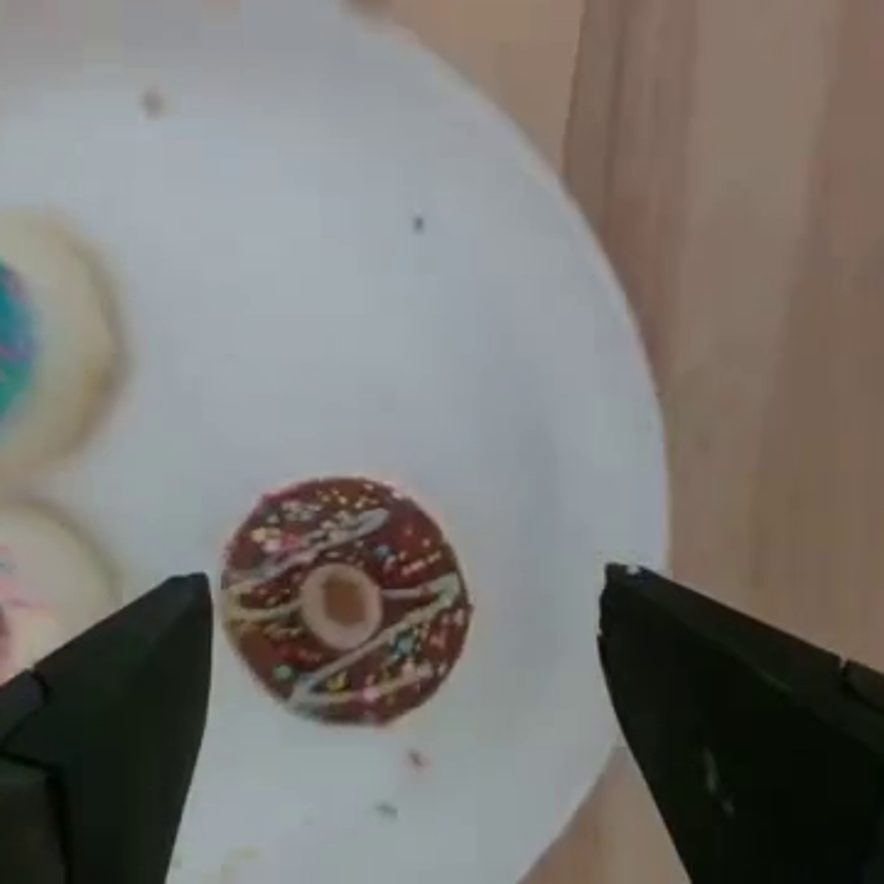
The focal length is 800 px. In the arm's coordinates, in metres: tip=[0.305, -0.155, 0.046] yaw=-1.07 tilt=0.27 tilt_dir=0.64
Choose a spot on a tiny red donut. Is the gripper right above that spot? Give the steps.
Tiny red donut: pixel (345, 585)
Going straight down, the gripper lands at: (390, 542)
Gap right in the image ≈ -0.008 m
Gap up in the image ≈ -0.008 m
Image right, in the arm's axes = (cos(yaw), sin(yaw)) = (cos(-1.07), sin(-1.07)) = (0.480, -0.877)
Image up, in the arm's axes = (-sin(yaw), cos(yaw)) = (0.877, 0.480)
Move = gap right × image right + gap up × image up = -0.008 × (0.480, -0.877) + (-0.008) × (0.877, 0.480) = (-0.011, 0.003) m
Target = tip + move = (0.305, -0.155) + (-0.011, 0.003) = (0.294, -0.152) m
Length of the move = √((-0.011)² + 0.003²) = 0.011 m
Lined up (within 0.02 m)? 0.011 < 0.02, so yes
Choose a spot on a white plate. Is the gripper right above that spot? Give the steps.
White plate: pixel (359, 345)
Going straight down, the gripper lands at: (390, 542)
Gap right in the image ≈ -0.005 m
Gap up in the image ≈ 0.036 m
Image right, in the arm's axes = (cos(yaw), sin(yaw)) = (cos(-1.07), sin(-1.07)) = (0.480, -0.877)
Image up, in the arm's axes = (-sin(yaw), cos(yaw)) = (0.877, 0.480)
Move = gap right × image right + gap up × image up = -0.005 × (0.480, -0.877) + 0.036 × (0.877, 0.480) = (0.029, 0.022) m
Target = tip + move = (0.305, -0.155) + (0.029, 0.022) = (0.334, -0.133) m
Length of the move = √(0.029² + 0.022²) = 0.036 m
Lined up (within 0.02 m)? 0.036 ≥ 0.02, so no
